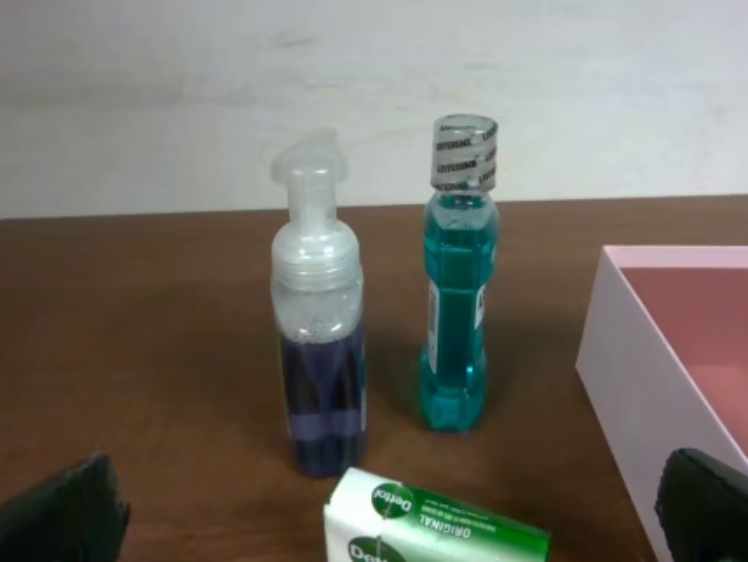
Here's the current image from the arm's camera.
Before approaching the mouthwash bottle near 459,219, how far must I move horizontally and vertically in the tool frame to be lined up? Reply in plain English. Shift 3.0 centimetres to the right and 2.1 centimetres down.
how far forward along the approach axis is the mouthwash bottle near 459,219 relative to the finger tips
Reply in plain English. Approximately 19.0 centimetres.
